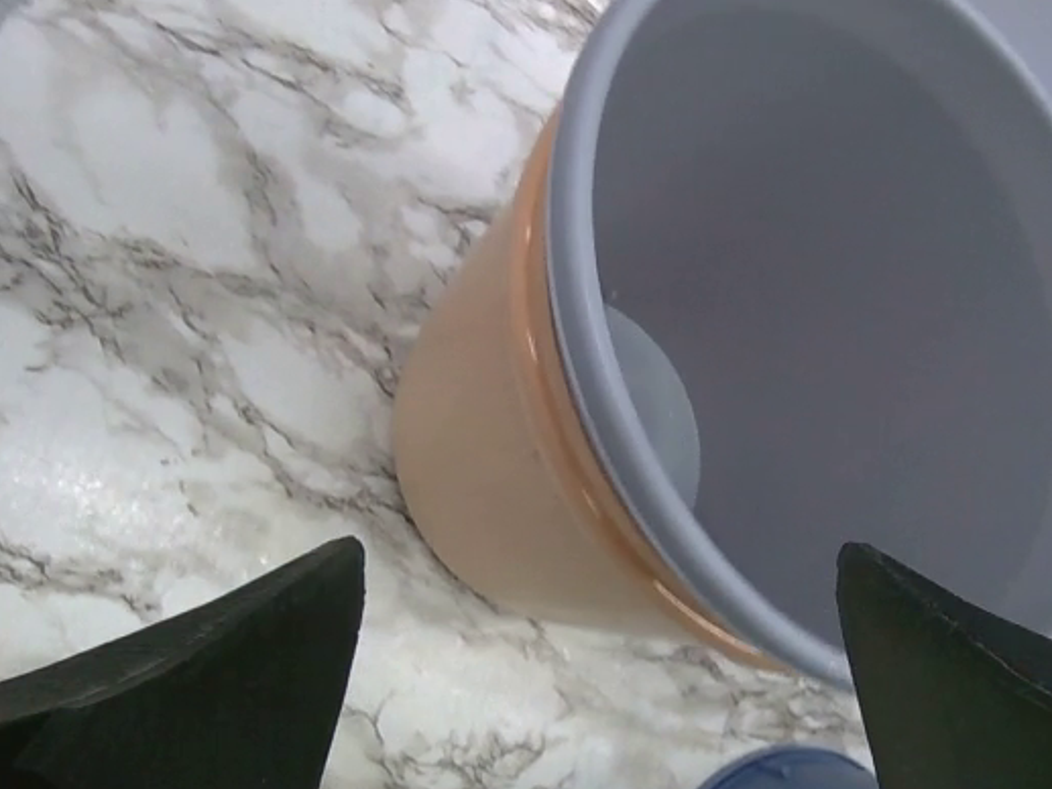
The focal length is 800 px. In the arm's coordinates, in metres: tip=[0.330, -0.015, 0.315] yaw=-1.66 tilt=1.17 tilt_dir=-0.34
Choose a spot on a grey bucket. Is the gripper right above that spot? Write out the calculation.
Grey bucket: pixel (829, 204)
Where the gripper would land: (327, 614)
Error right in the picture ≈ 0.169 m
Error up in the picture ≈ 0.178 m
Picture right, in the arm's axes = (cos(yaw), sin(yaw)) = (cos(-1.66), sin(-1.66)) = (-0.089, -0.996)
Picture up, in the arm's axes = (-sin(yaw), cos(yaw)) = (0.996, -0.089)
Move = error right × picture right + error up × picture up = 0.169 × (-0.089, -0.996) + 0.178 × (0.996, -0.089) = (0.162, -0.184) m
New position = tip + move = (0.330, -0.015) + (0.162, -0.184) = (0.492, -0.199) m
Distance to move = √(0.162² + (-0.184)²) = 0.245 m
Lined up (within 0.02 m)? 0.245 ≥ 0.02, so no
